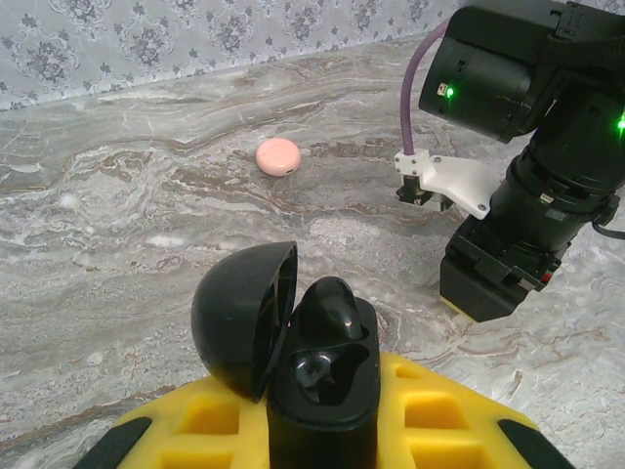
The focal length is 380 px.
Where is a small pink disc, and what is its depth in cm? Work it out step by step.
Position in the image: (278, 155)
Edges: (256, 157), (300, 157)
Size in pixels = 300 − 256 = 44 px
Real size ≈ 4.7 cm
Distance = focal length × real size ÷ size in pixels = 380 × 4.7 ÷ 44 = 40.6 cm
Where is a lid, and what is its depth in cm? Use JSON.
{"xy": [244, 298], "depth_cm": 6.9}
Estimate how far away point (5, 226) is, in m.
0.347
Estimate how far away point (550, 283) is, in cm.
36.7
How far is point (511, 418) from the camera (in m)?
0.062
